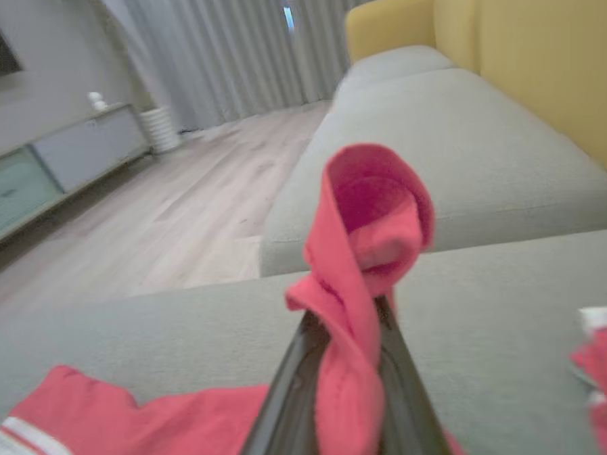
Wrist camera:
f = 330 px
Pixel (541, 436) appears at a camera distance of 0.150m.
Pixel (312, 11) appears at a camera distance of 3.120m.
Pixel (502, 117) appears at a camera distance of 0.635m.
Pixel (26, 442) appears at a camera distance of 0.224m.
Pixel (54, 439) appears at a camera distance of 0.220m.
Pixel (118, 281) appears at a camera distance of 1.324m.
